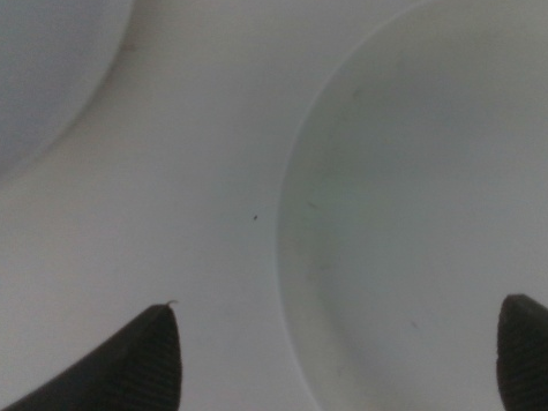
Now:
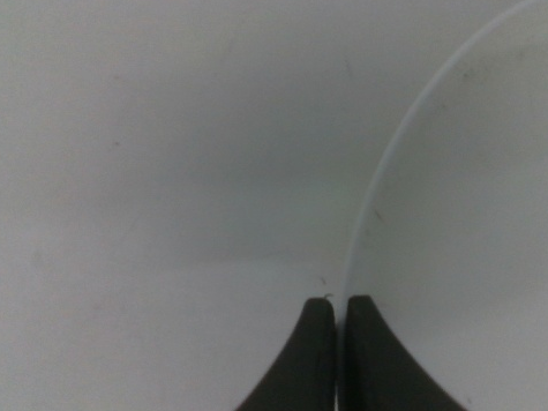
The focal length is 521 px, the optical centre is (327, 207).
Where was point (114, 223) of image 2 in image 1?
out of view
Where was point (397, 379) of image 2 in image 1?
on the gripper
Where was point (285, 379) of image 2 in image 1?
on the gripper
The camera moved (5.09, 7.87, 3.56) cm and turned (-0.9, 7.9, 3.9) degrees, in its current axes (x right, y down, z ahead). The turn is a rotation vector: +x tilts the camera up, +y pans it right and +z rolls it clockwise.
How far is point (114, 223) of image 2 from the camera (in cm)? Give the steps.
Same point in image 1: out of view, so can't triangulate
Estimated depth ~ 14.0 cm
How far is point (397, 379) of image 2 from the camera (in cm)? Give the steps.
Same point in image 1: it moves with the camera, so can't triangulate
Estimated depth ~ 8.1 cm
